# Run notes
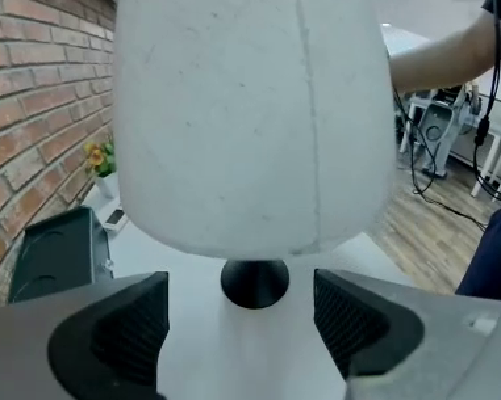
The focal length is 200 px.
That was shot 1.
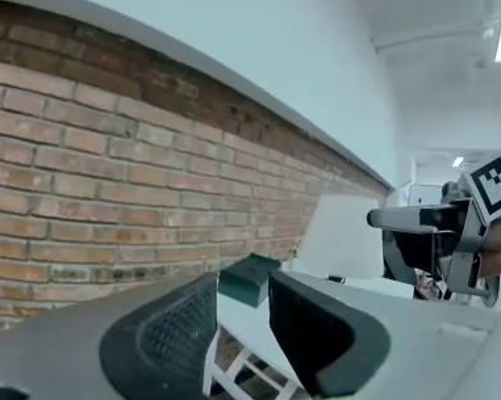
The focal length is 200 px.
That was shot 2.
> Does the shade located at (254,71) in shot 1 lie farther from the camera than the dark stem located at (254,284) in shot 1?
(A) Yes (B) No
(B)
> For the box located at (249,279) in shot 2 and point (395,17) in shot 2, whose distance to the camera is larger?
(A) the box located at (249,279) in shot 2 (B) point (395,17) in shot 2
(B)
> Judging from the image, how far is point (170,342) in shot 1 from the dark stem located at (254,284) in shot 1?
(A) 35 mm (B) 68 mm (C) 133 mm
(C)
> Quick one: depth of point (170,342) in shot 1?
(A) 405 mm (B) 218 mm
(B)
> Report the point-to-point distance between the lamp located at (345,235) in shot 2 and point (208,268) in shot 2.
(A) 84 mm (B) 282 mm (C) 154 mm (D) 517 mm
(D)
